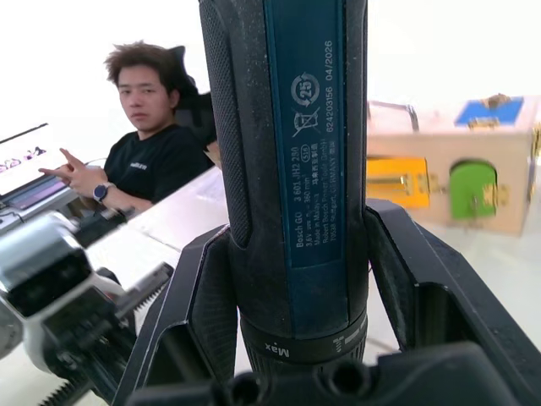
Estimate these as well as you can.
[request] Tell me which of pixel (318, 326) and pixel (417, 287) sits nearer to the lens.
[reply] Pixel (417, 287)
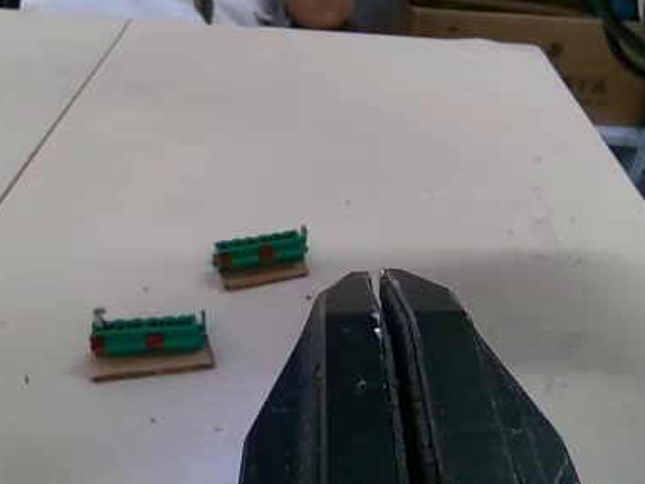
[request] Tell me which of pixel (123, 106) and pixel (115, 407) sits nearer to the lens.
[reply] Pixel (115, 407)
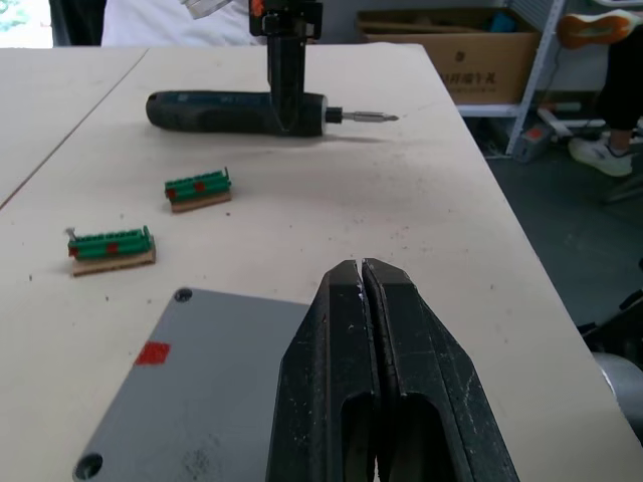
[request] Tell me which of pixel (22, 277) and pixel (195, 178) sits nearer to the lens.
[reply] Pixel (22, 277)
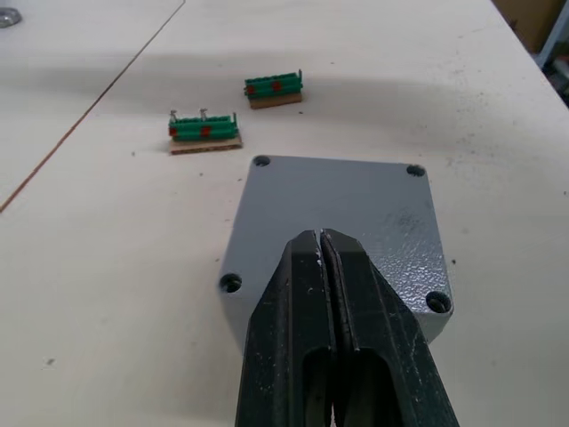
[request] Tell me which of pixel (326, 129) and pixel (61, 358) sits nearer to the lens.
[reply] Pixel (61, 358)
